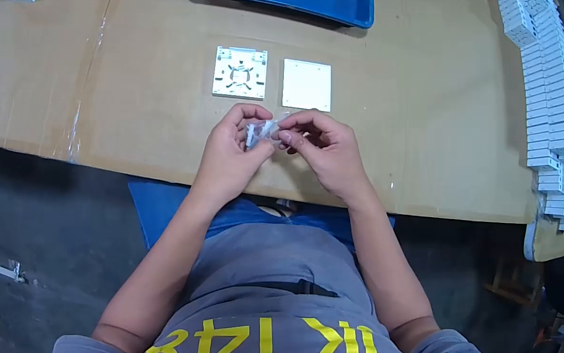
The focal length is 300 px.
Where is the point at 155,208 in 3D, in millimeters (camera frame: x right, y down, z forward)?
(-225, 60, 493)

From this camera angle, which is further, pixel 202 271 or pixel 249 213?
pixel 249 213

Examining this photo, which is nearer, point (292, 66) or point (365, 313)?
point (365, 313)

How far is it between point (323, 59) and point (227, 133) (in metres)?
0.263

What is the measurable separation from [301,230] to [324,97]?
23.0 cm

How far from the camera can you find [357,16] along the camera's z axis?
0.501 metres

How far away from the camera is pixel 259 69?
1.581ft

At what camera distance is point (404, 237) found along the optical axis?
1.530 metres

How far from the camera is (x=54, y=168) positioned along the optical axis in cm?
102.0

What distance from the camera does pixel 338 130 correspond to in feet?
1.170

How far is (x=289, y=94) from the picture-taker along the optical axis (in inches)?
19.37

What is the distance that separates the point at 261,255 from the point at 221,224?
0.124 metres

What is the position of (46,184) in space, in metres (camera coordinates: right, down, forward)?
(-1.055, 0.056, 1.023)

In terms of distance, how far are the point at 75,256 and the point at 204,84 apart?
3.651 ft

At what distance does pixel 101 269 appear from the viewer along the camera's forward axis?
106.9 centimetres

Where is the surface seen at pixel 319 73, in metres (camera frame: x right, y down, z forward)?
(0.072, -0.179, 0.501)

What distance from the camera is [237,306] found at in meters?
0.320

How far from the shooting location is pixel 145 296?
0.338 m

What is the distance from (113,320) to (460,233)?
1500 millimetres

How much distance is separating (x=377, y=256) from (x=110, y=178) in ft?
3.531
